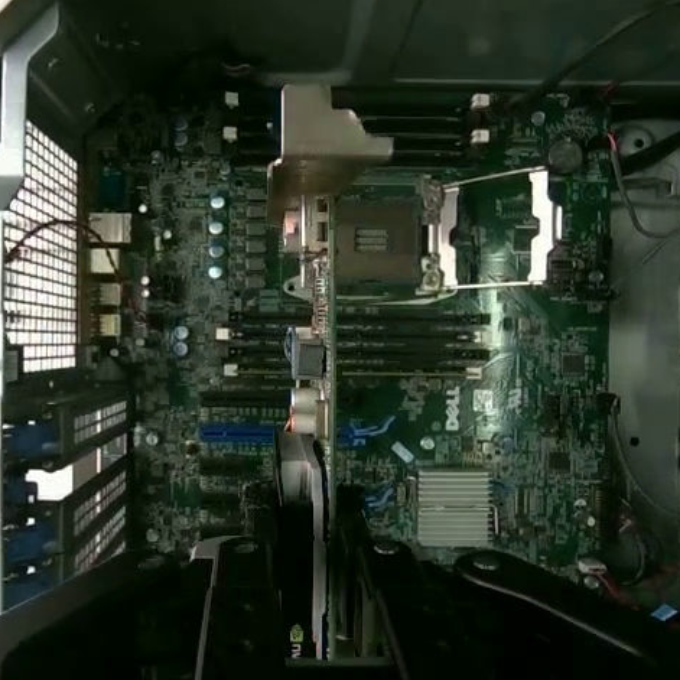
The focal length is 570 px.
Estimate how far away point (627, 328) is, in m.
0.332
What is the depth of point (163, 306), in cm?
34.2
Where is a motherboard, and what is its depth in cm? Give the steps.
Position in the image: (469, 327)
Edges: (92, 328), (606, 334)
Span in the image = √((606 - 92)² + (334 - 328)²) = 514 px
True span ≈ 30.0 cm
Depth = focal length × true span / span in the image = 570 × 30.0 / 514 = 33.3 cm
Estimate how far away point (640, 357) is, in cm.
33.2
